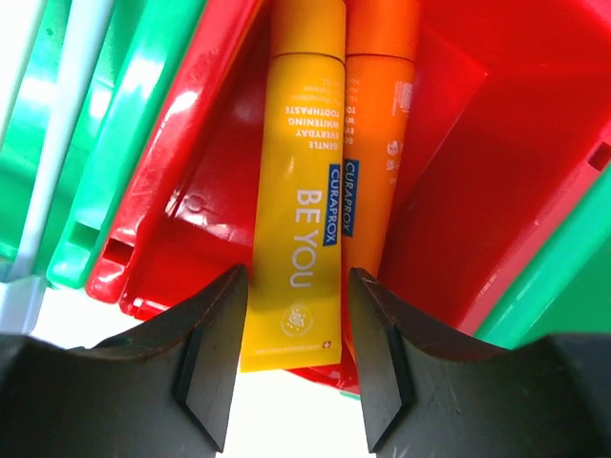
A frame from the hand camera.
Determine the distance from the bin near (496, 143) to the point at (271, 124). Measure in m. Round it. 0.09
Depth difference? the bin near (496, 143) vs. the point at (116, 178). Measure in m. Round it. 0.05
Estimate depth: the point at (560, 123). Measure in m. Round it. 0.12
